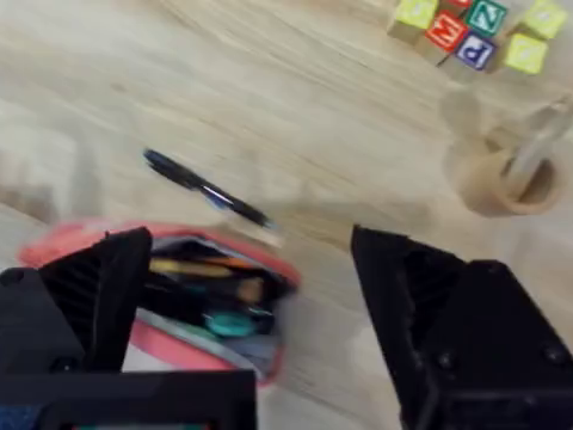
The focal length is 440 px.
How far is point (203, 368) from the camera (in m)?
0.32
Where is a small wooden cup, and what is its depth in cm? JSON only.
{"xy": [486, 197], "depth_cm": 37.1}
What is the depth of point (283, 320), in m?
0.40
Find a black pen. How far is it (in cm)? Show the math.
Location: (167, 167)
Edges: (143, 154), (274, 227)
Size in the image = √((274 − 143)² + (227 − 154)²) = 150 px
Actual size ≈ 14.0 cm
Depth = focal length × actual size ÷ size in the image = 440 × 14.0 ÷ 150 = 41.1 cm
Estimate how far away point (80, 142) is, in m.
0.41
